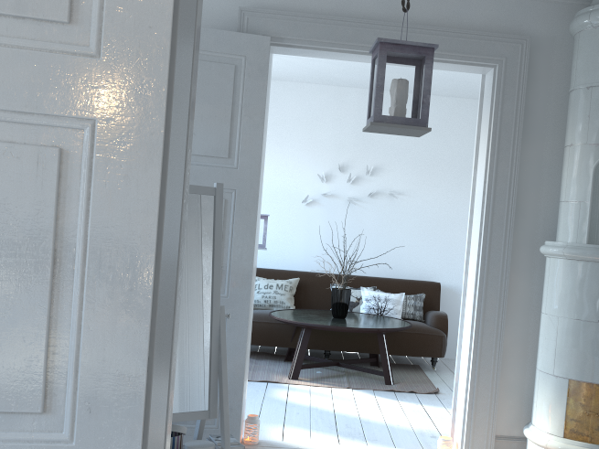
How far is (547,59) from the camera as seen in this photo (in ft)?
15.3

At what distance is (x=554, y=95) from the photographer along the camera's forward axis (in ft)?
15.3

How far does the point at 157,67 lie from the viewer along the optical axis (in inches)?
61.2

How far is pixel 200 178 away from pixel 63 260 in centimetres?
300

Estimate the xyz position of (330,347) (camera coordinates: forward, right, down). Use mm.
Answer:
(7655, 295, 1172)

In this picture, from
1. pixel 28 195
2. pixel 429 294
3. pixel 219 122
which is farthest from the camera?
pixel 429 294

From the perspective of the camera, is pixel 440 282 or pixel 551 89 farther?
pixel 440 282

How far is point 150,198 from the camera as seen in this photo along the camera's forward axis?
61.2 inches

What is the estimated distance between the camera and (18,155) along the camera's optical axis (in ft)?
4.99

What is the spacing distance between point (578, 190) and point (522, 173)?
473mm

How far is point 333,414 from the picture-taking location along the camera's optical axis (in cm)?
569

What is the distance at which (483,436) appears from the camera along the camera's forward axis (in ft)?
15.1

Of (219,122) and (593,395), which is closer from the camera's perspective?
(593,395)

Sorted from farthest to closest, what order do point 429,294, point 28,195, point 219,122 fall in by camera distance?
1. point 429,294
2. point 219,122
3. point 28,195

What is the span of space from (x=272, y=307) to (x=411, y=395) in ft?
6.79

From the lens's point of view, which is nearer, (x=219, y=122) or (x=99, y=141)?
(x=99, y=141)

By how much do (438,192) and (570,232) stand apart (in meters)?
4.38

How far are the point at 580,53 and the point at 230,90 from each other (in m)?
1.91

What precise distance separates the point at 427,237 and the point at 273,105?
214 centimetres

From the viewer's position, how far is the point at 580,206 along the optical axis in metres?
4.22

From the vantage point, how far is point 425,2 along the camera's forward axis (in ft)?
15.3

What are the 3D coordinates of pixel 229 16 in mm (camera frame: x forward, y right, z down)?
(4665, -385, -1165)

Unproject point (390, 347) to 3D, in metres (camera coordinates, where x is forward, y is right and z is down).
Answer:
(7.64, 0.86, 1.18)
